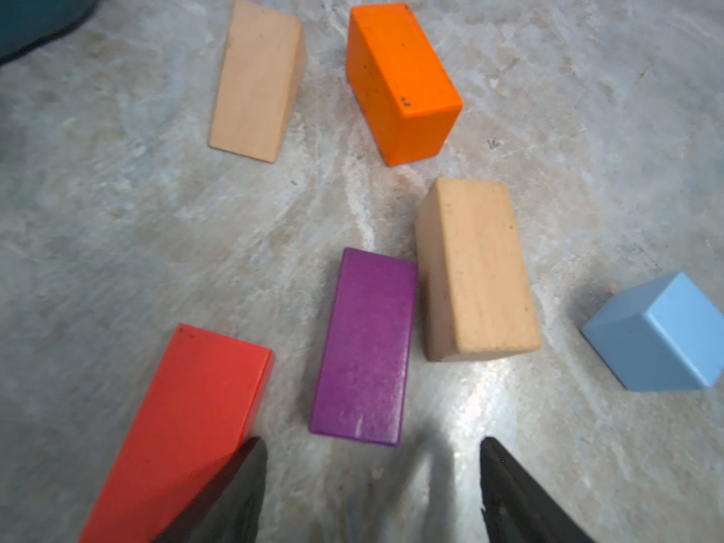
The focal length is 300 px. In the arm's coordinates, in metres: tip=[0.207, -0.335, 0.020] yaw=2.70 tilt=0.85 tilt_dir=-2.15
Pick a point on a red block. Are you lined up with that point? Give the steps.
Red block: at (182, 422)
Where the gripper would land, going straight down: (375, 447)
Error right in the image ≈ -0.054 m
Error up in the image ≈ 0.007 m
Image right, in the arm's axes = (cos(yaw), sin(yaw)) = (cos(2.70), sin(2.70)) = (-0.904, 0.427)
Image up, in the arm's axes = (-sin(yaw), cos(yaw)) = (-0.427, -0.904)
Move = error right × image right + error up × image up = -0.054 × (-0.904, 0.427) + 0.007 × (-0.427, -0.904) = (0.046, -0.029) m
Goal = tip + move = (0.207, -0.335) + (0.046, -0.029) = (0.253, -0.364) m
Length of the move = √(0.046² + (-0.029)²) = 0.054 m
Lined up (within 0.02 m)? 0.054 ≥ 0.02, so no
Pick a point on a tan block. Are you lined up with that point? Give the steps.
Tan block: at (478, 272)
Where the gripper would land, going straight down: (375, 447)
Error right in the image ≈ 0.032 m
Error up in the image ≈ 0.049 m
Image right, in the arm's axes = (cos(yaw), sin(yaw)) = (cos(2.70), sin(2.70)) = (-0.904, 0.427)
Image up, in the arm's axes = (-sin(yaw), cos(yaw)) = (-0.427, -0.904)
Move = error right × image right + error up × image up = 0.032 × (-0.904, 0.427) + 0.049 × (-0.427, -0.904) = (-0.050, -0.031) m
Goal = tip + move = (0.207, -0.335) + (-0.050, -0.031) = (0.157, -0.366) m
Length of the move = √((-0.050)² + (-0.031)²) = 0.059 m
Lined up (within 0.02 m)? 0.059 ≥ 0.02, so no
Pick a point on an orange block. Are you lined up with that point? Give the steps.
Orange block: at (401, 84)
Where the gripper would land, going straight down: (375, 447)
Error right in the image ≈ 0.009 m
Error up in the image ≈ 0.122 m
Image right, in the arm's axes = (cos(yaw), sin(yaw)) = (cos(2.70), sin(2.70)) = (-0.904, 0.427)
Image up, in the arm's axes = (-sin(yaw), cos(yaw)) = (-0.427, -0.904)
Move = error right × image right + error up × image up = 0.009 × (-0.904, 0.427) + 0.122 × (-0.427, -0.904) = (-0.060, -0.106) m
Goal = tip + move = (0.207, -0.335) + (-0.060, -0.106) = (0.147, -0.441) m
Length of the move = √((-0.060)² + (-0.106)²) = 0.122 m
Lined up (within 0.02 m)? 0.122 ≥ 0.02, so no
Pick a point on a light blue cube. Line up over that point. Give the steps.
Light blue cube: at (665, 333)
Where the gripper would land, going straight down: (375, 447)
Error right in the image ≈ 0.100 m
Error up in the image ≈ 0.032 m
Image right, in the arm's axes = (cos(yaw), sin(yaw)) = (cos(2.70), sin(2.70)) = (-0.904, 0.427)
Image up, in the arm's axes = (-sin(yaw), cos(yaw)) = (-0.427, -0.904)
Move = error right × image right + error up × image up = 0.100 × (-0.904, 0.427) + 0.032 × (-0.427, -0.904) = (-0.104, 0.014) m
Goal = tip + move = (0.207, -0.335) + (-0.104, 0.014) = (0.103, -0.321) m
Length of the move = √((-0.104)² + 0.014²) = 0.105 m
Lined up before moving (within 0.02 m)? 0.105 ≥ 0.02, so no
